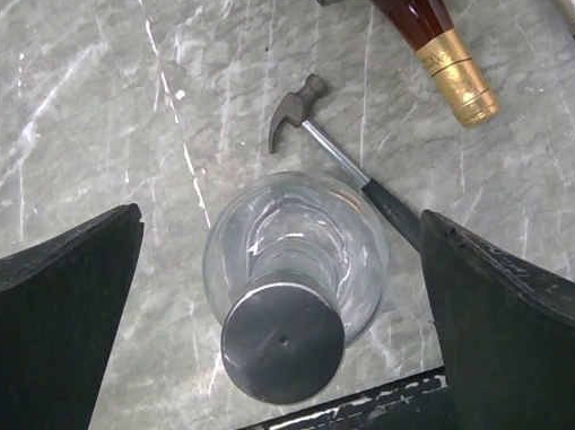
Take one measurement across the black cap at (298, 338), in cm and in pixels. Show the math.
Actual size ≈ 3.2 cm
Edges: (221, 338), (343, 338)
Size in pixels = 343 - 221 = 122 px
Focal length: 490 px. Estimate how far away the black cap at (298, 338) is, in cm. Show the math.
Distance = focal length * actual size / size in pixels = 490 * 3.2 / 122 = 12.9 cm
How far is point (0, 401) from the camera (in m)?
0.079
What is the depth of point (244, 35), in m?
0.372
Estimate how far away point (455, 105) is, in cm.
32.3
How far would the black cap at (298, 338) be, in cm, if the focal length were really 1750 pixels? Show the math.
Distance = focal length * actual size / size in pixels = 1750 * 3.2 / 122 = 45.9 cm
